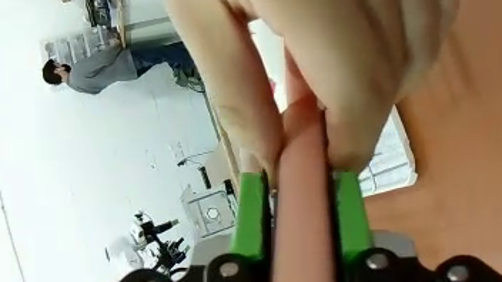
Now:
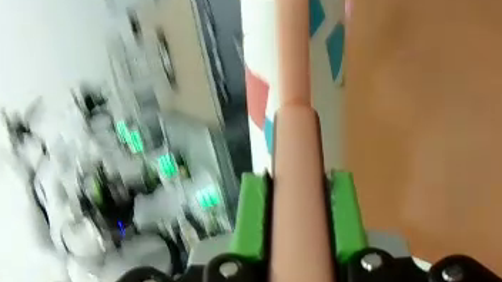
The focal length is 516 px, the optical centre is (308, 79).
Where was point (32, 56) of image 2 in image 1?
[103, 205]
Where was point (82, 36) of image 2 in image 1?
[151, 183]
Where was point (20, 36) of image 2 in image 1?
[90, 186]
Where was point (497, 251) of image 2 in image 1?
out of view
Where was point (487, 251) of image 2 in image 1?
out of view
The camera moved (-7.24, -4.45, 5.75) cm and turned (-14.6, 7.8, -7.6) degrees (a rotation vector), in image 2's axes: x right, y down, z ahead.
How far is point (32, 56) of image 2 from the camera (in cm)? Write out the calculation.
Same point in image 1: (103, 205)
Lens distortion: too large to triangulate
Estimated depth ≈ 489.8 cm
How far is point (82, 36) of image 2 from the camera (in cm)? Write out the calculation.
Same point in image 1: (151, 183)
Lens distortion: too large to triangulate
Estimated depth ≈ 515.1 cm
